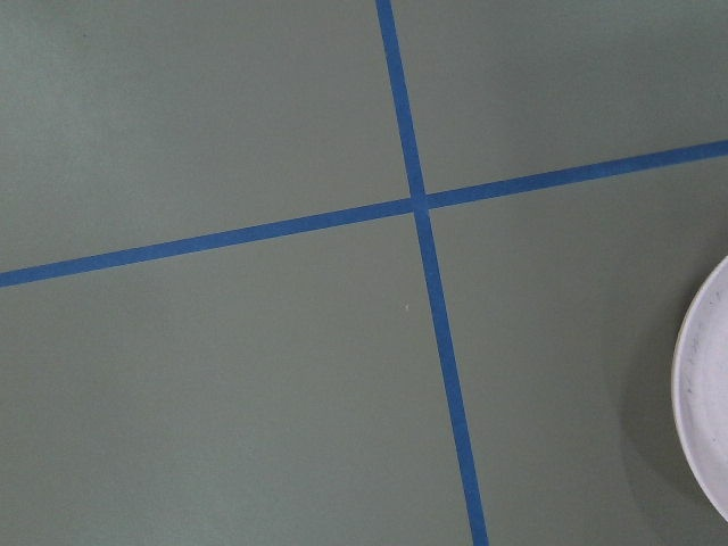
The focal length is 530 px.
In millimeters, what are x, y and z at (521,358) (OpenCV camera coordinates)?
(103, 54, 347)

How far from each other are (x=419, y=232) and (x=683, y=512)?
249 millimetres

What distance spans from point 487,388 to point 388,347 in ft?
0.230

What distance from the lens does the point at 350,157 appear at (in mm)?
353

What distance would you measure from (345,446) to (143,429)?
5.40 inches

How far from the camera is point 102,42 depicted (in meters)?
0.361

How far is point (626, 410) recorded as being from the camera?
1.125 ft

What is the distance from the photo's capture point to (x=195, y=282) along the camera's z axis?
0.357 m

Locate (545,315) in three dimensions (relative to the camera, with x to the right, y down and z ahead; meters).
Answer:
(0.118, 0.026, 0.346)

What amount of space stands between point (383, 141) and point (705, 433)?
0.902 feet

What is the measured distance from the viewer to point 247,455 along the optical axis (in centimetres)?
35.4

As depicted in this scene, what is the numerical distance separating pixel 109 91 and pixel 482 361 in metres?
0.311

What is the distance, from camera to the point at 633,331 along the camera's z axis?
0.343 meters

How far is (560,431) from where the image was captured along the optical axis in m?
0.345

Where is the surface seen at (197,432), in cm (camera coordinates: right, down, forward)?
(-11.3, 10.6, 35.6)

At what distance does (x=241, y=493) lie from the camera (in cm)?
35.4

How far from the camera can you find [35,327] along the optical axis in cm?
36.2

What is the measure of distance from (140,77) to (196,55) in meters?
0.041
